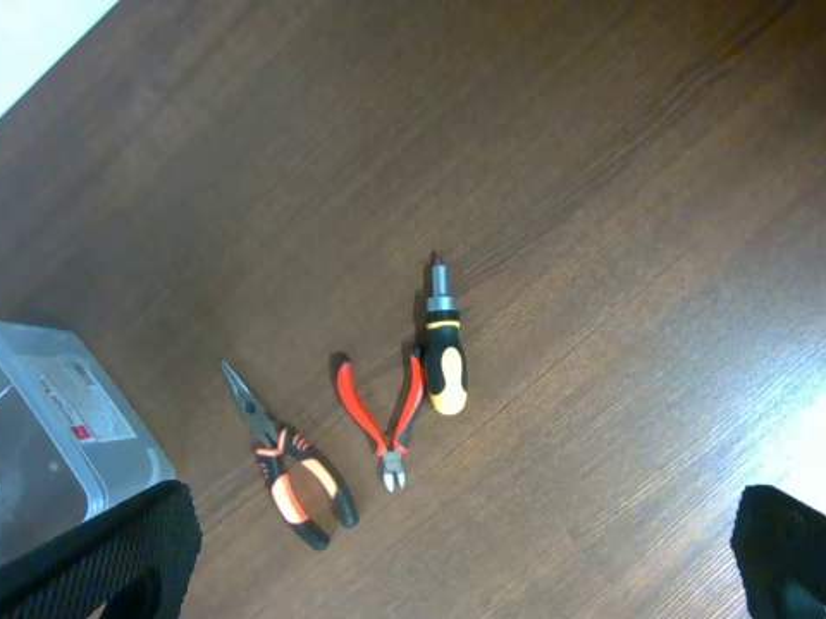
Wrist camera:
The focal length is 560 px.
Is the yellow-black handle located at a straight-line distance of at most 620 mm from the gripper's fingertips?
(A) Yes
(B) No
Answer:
A
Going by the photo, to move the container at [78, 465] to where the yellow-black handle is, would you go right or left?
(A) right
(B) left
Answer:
A
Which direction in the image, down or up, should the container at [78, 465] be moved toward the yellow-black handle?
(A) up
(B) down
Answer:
A
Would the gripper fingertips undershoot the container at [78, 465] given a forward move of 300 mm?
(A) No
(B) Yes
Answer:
A
